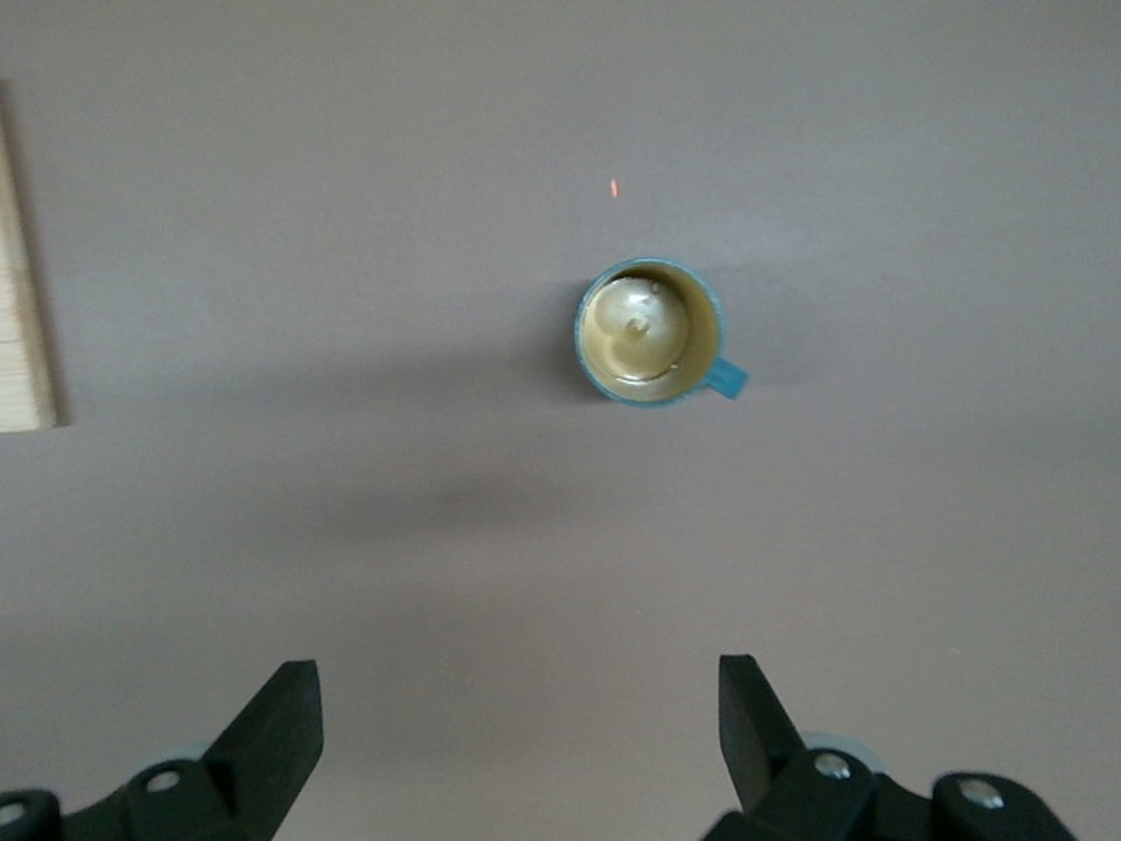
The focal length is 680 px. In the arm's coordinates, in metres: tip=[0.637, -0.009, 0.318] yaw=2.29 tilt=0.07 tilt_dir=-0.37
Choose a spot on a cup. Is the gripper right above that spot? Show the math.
Cup: at (648, 316)
Spot straight below the gripper: (572, 441)
Gap right in the picture ~ 0.055 m
Gap up in the picture ~ 0.087 m
Picture right, in the arm's axes = (cos(yaw), sin(yaw)) = (cos(2.29), sin(2.29)) = (-0.659, 0.752)
Picture up, in the arm's axes = (-sin(yaw), cos(yaw)) = (-0.752, -0.659)
Move = gap right * picture right + gap up * picture up = 0.055 * (-0.659, 0.752) + 0.087 * (-0.752, -0.659) = (-0.102, -0.016) m
New position = tip + move = (0.637, -0.009) + (-0.102, -0.016) = (0.535, -0.025) m
Length of the move = sqrt((-0.102)**2 + (-0.016)**2) = 0.103 m
Lined up (within 0.02 m)? 0.103 >= 0.02, so no
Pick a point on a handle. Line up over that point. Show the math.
Handle: at (726, 377)
Spot straight below the gripper: (572, 441)
Gap right in the picture ~ 0.102 m
Gap up in the picture ~ 0.046 m
Picture right, in the arm's axes = (cos(yaw), sin(yaw)) = (cos(2.29), sin(2.29)) = (-0.659, 0.752)
Picture up, in the arm's axes = (-sin(yaw), cos(yaw)) = (-0.752, -0.659)
Move = gap right * picture right + gap up * picture up = 0.102 * (-0.659, 0.752) + 0.046 * (-0.752, -0.659) = (-0.102, 0.046) m
New position = tip + move = (0.637, -0.009) + (-0.102, 0.046) = (0.535, 0.037) m
Length of the move = sqrt((-0.102)**2 + 0.046**2) = 0.112 m
Lined up to begin with (within 0.02 m)? 0.112 >= 0.02, so no
